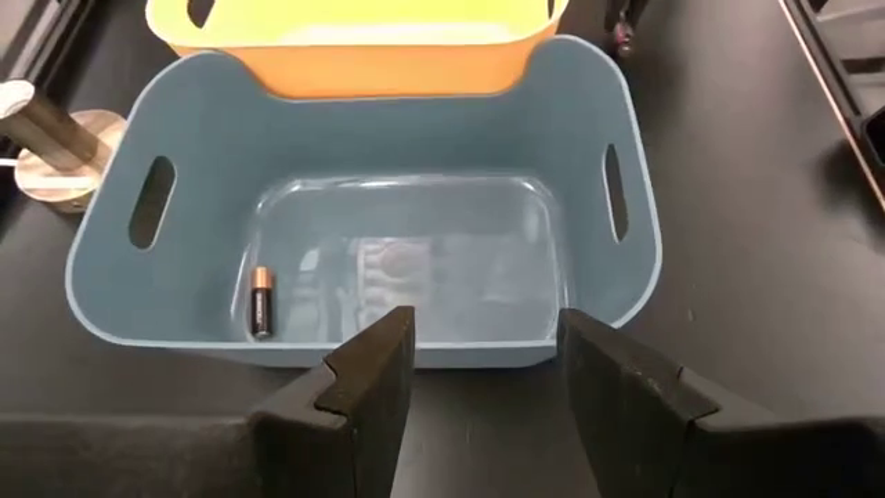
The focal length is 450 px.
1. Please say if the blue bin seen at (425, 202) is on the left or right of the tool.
left
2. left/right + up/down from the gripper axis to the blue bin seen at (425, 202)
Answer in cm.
left: 2.8 centimetres; down: 2.9 centimetres
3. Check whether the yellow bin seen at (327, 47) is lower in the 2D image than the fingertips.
no
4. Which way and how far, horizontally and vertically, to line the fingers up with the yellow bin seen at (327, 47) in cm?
left: 8.4 centimetres; up: 8.1 centimetres
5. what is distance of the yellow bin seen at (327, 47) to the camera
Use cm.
27.4 centimetres
